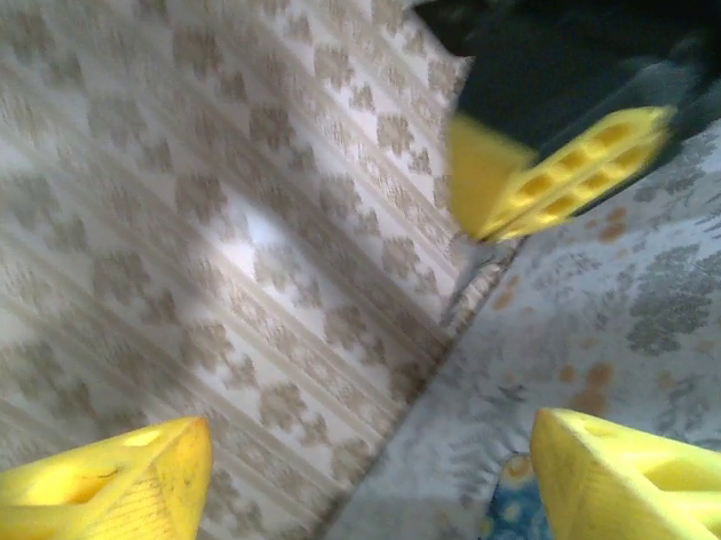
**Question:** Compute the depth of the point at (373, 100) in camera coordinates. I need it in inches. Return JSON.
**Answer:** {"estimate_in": 28}

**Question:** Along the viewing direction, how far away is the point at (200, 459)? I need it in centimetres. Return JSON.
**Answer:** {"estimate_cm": 9}

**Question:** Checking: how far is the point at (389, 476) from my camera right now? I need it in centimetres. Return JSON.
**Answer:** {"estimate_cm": 60}

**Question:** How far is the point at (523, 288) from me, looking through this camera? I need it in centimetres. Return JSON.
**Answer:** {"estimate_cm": 68}

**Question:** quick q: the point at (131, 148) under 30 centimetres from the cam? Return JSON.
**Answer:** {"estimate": false}

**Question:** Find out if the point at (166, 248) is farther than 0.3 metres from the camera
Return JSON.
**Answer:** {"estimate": true}

